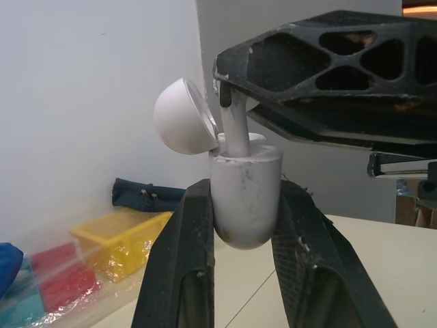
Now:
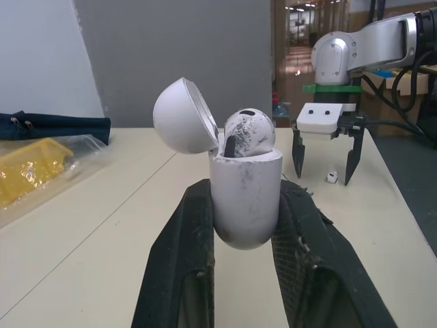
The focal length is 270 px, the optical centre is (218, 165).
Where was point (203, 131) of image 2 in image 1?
moved
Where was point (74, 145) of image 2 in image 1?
hidden
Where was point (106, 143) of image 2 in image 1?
hidden
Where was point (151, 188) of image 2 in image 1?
[272, 293]
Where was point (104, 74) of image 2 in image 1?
hidden
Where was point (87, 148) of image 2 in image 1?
hidden
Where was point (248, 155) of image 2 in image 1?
moved
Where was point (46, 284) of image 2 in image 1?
out of view
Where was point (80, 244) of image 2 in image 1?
out of view
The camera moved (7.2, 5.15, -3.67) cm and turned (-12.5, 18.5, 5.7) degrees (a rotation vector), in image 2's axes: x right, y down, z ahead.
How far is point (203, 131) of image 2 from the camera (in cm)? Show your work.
Same point in image 1: it moved, so can't triangulate
Estimated depth ≈ 7.2 cm
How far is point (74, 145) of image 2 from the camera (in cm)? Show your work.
Same point in image 1: hidden, so can't triangulate
Estimated depth ≈ 53.5 cm
